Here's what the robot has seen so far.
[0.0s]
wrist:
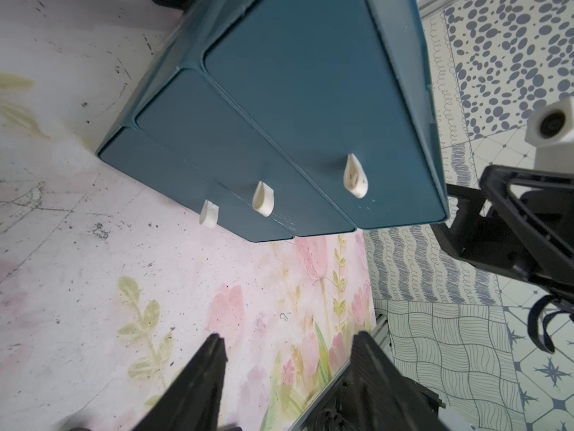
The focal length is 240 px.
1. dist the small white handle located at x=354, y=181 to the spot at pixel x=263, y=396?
28.7 centimetres
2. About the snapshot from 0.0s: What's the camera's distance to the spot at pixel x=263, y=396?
30.2 centimetres
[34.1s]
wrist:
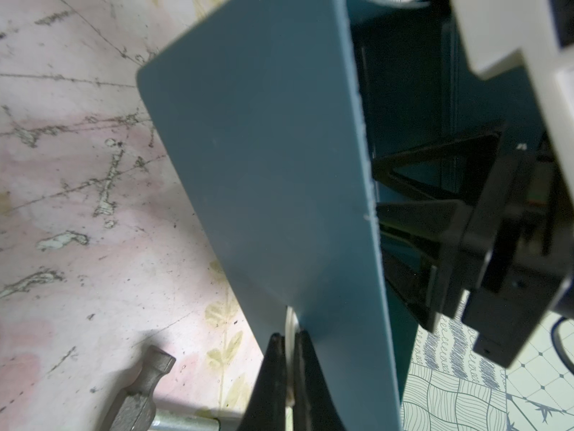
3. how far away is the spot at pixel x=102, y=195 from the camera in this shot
12.7 centimetres
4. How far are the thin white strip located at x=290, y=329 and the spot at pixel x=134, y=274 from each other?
10.4 centimetres
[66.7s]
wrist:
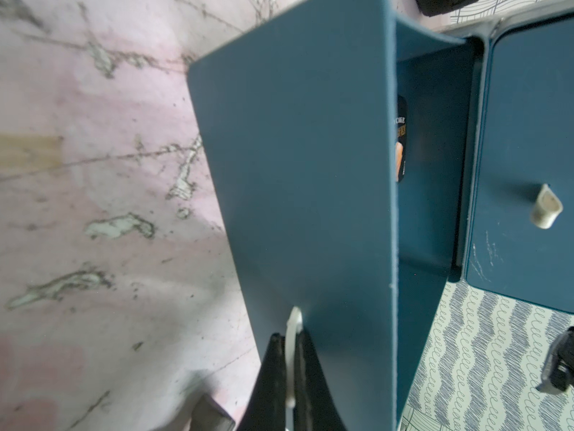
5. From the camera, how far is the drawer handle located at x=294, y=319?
8.6 centimetres
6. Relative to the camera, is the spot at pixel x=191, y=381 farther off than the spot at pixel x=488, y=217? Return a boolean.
false
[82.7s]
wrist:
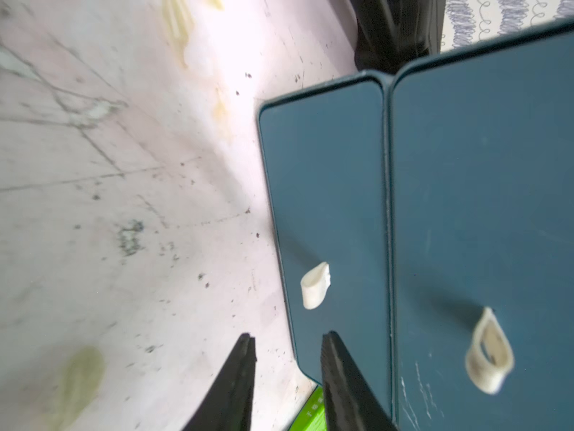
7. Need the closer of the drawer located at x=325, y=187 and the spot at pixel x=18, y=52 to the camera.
the spot at pixel x=18, y=52
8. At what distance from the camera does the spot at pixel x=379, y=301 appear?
11.9 centimetres
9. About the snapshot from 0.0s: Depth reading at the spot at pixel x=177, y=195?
23.3 centimetres
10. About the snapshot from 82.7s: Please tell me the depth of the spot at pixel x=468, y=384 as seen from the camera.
10.3 centimetres
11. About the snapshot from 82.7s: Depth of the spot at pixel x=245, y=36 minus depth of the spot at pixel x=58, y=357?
4.9 centimetres
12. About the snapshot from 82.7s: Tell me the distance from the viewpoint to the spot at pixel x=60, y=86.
7.7 centimetres
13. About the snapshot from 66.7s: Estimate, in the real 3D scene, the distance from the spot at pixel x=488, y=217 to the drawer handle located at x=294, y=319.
17.5 centimetres
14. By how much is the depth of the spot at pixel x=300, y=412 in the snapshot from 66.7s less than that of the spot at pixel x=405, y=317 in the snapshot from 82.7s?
4.7 centimetres
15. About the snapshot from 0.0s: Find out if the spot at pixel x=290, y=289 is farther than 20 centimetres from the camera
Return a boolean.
true
